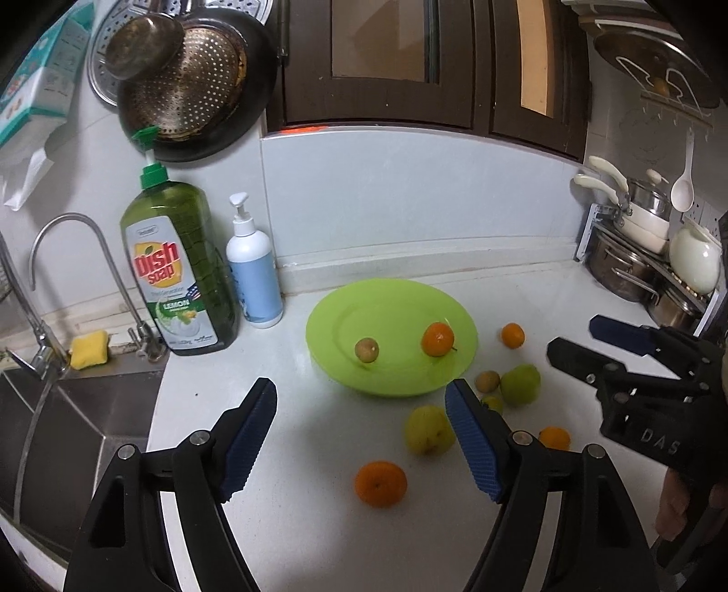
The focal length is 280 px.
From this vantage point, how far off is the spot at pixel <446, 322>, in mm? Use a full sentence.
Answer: The spot at pixel <446, 322> sits 372 mm from the camera.
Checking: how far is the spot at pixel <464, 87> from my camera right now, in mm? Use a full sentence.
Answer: The camera is separated from the spot at pixel <464, 87> by 360 mm.
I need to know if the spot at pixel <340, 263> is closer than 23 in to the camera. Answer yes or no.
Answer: yes
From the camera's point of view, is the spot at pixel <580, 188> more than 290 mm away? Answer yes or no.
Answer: yes
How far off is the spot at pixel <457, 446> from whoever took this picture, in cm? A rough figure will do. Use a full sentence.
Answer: The depth of the spot at pixel <457, 446> is 24 cm.
